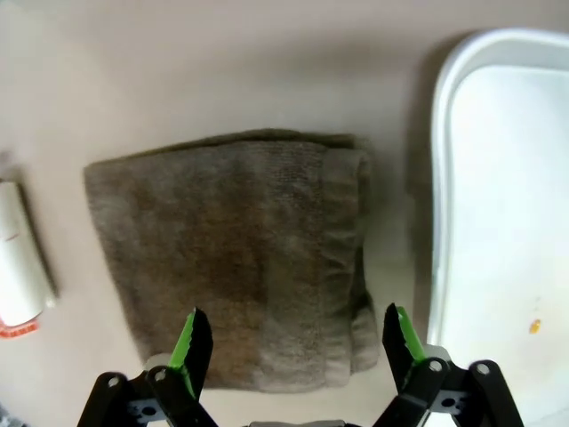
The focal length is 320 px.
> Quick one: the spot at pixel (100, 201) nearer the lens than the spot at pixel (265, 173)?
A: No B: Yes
A
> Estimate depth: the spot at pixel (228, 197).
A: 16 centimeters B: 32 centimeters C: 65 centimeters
A
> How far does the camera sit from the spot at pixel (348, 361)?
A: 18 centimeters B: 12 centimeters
A
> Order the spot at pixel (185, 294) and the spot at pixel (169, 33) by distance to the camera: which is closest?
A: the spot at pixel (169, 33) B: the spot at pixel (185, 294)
A
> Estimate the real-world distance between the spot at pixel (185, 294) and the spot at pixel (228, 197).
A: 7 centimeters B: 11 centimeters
A
